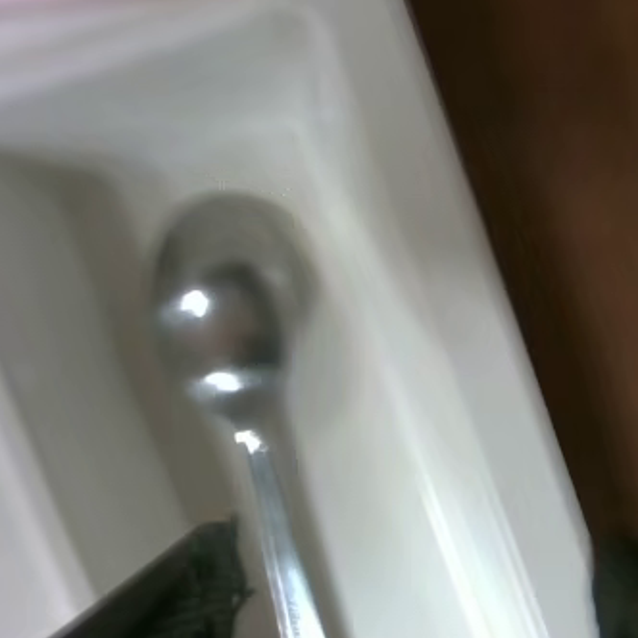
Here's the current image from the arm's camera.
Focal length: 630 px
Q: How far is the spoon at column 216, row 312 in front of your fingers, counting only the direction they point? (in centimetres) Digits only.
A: 10.2
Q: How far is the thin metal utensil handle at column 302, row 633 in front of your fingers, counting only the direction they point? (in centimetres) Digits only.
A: 6.6
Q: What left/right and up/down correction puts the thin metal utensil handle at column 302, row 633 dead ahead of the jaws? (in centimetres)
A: 3.4 to the left and 9.9 down
